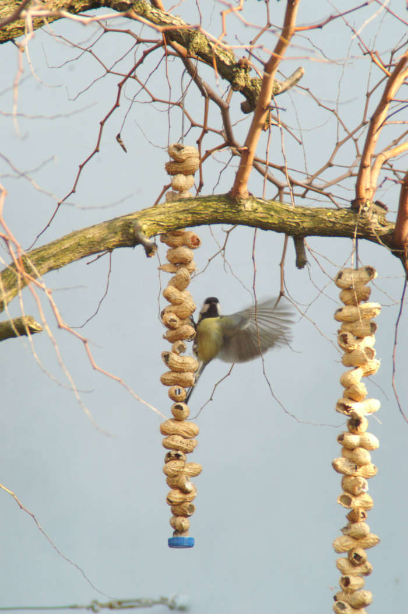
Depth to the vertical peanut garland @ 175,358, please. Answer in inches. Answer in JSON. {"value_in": 44.1}
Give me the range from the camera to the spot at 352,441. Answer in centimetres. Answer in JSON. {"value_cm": 105.1}
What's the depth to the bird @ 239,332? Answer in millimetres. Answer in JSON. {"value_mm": 1246}
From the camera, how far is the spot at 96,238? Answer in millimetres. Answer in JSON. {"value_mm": 1084}
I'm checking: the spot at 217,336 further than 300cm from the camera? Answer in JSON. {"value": false}
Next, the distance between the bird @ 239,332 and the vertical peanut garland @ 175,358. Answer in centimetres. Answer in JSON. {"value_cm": 14.7}
